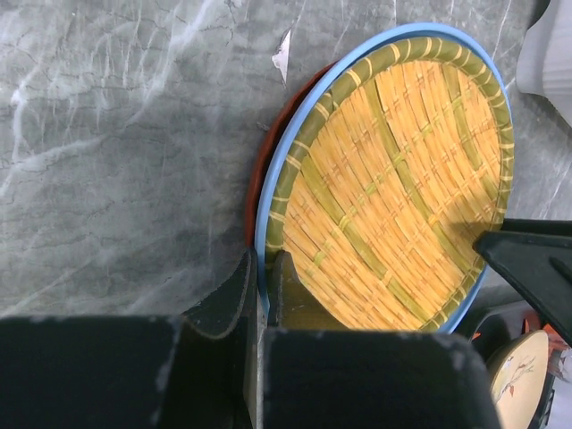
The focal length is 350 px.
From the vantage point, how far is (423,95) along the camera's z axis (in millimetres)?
173

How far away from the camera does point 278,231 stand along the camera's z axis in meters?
0.14

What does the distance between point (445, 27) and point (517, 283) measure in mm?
136

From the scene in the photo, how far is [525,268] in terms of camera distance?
0.603 feet

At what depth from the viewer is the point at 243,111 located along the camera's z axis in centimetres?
16.8

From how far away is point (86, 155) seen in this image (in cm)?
13.3

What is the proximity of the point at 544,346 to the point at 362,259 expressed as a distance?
429 millimetres

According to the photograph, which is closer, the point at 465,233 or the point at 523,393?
the point at 465,233

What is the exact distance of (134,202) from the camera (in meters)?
0.15

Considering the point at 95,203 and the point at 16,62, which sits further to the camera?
the point at 95,203

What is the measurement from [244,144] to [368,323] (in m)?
0.12

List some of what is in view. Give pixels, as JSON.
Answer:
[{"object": "red-orange plate", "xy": [254, 192]}]

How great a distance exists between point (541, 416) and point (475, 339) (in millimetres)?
294

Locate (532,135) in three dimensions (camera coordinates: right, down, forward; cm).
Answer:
(26.3, -8.7, 36.8)

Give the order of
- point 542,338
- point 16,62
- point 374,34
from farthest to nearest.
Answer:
point 542,338, point 374,34, point 16,62

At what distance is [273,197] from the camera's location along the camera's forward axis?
0.14 meters

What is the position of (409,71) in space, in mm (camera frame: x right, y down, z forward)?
(58, -68, 162)

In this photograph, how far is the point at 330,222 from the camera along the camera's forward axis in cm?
16.9
